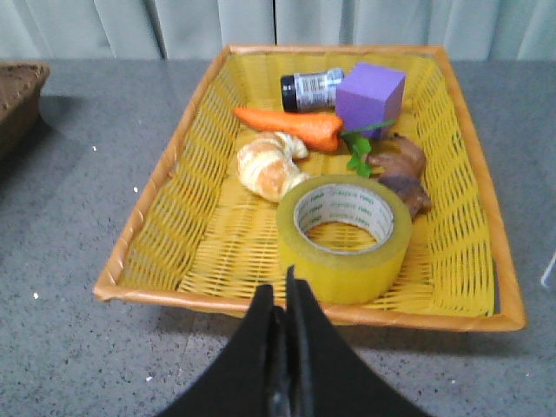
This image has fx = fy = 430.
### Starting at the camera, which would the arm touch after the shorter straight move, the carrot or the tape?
the tape

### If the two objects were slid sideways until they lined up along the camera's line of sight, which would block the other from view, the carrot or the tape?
the tape

